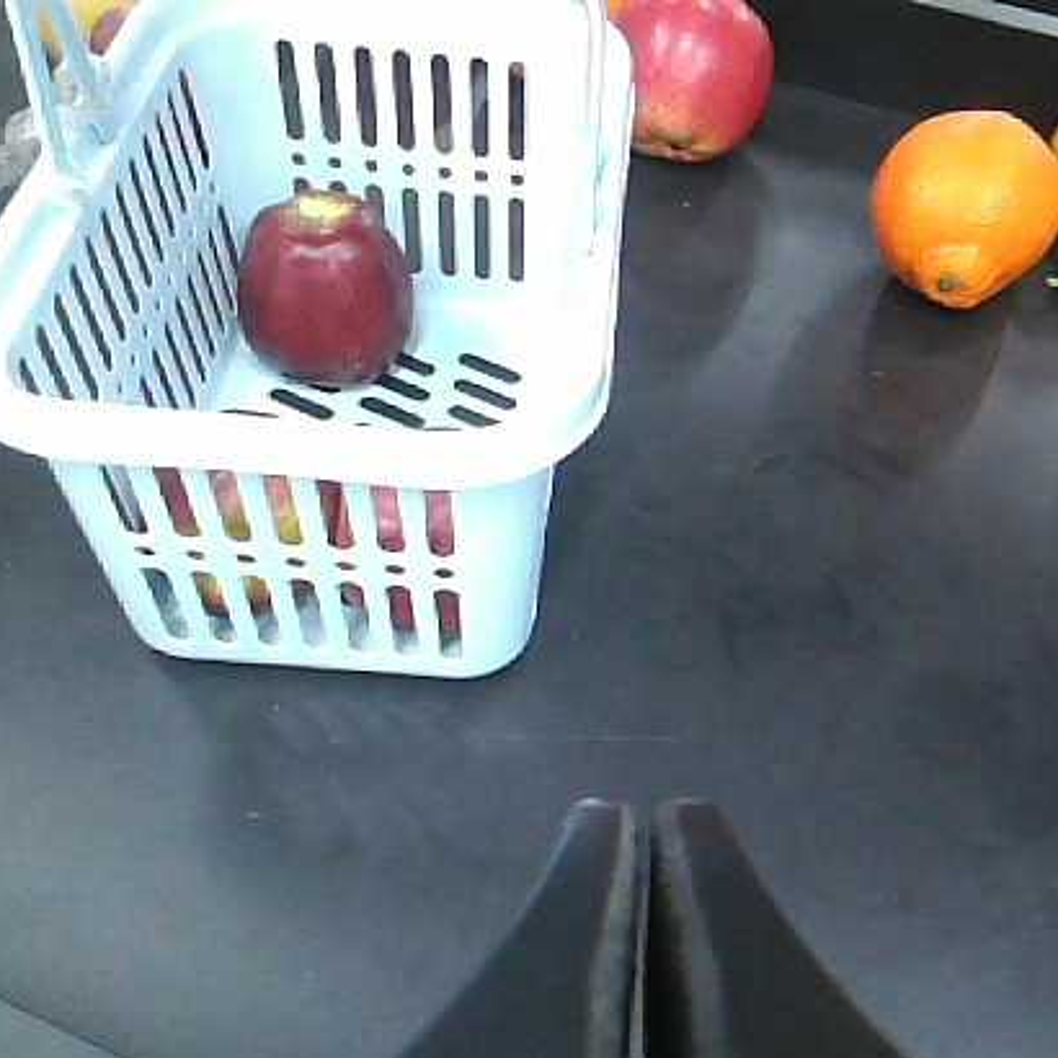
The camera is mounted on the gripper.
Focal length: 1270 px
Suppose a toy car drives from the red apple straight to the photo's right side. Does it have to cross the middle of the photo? yes
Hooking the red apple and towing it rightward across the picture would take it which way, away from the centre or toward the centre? toward the centre
